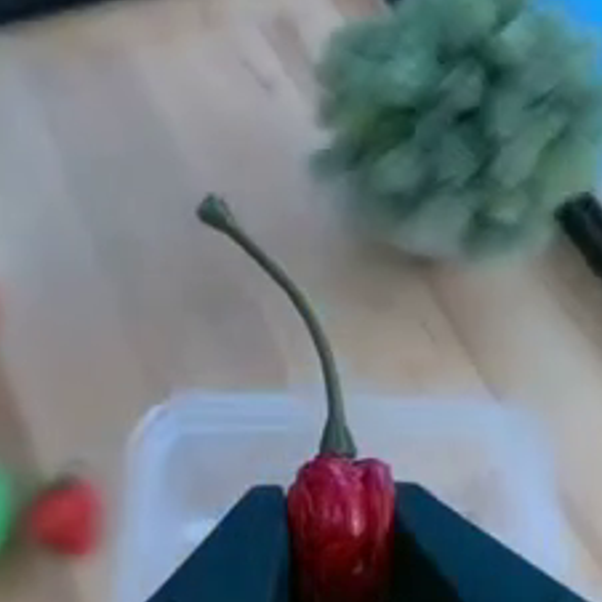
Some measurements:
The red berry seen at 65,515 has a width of 3.3cm.
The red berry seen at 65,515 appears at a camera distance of 37.4cm.
